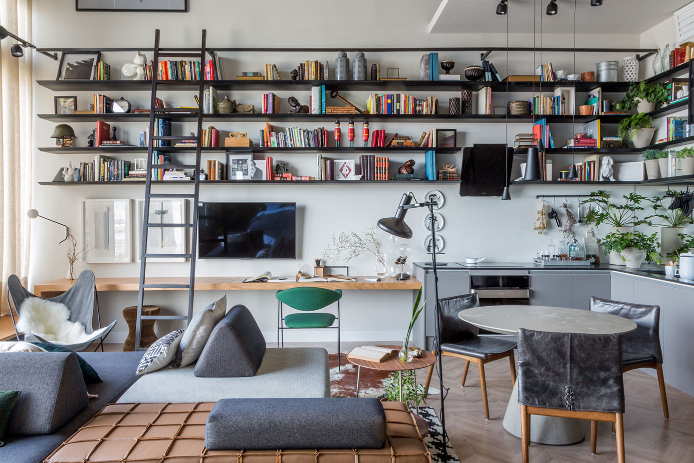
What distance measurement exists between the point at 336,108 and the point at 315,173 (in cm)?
73

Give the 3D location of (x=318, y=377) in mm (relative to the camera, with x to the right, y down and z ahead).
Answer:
(-165, 831, 2552)

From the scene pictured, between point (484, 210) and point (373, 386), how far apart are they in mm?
2491

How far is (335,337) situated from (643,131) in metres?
3.89

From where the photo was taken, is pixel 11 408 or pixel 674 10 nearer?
pixel 11 408

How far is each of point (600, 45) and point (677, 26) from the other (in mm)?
716

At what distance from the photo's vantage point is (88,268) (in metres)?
4.92

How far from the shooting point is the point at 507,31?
194 inches

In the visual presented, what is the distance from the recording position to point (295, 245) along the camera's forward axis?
4977 mm

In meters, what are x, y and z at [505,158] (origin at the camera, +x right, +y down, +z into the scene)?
(1.68, -0.78, 4.86)

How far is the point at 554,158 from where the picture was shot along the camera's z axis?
5.06m

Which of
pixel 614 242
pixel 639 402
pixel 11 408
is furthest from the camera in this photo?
pixel 614 242

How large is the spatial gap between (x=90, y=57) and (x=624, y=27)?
5.73 meters

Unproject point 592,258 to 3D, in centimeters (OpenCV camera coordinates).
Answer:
(264, 30, 491)

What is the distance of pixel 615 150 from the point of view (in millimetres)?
4843

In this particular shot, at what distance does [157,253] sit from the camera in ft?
16.0

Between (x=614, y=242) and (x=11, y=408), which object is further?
(x=614, y=242)

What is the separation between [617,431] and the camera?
2.24 m

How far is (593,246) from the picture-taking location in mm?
5002

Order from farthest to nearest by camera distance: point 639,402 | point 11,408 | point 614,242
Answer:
point 614,242
point 639,402
point 11,408

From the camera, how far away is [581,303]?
4.52 metres

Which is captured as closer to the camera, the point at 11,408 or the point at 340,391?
the point at 11,408

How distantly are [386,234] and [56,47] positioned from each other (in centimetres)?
416
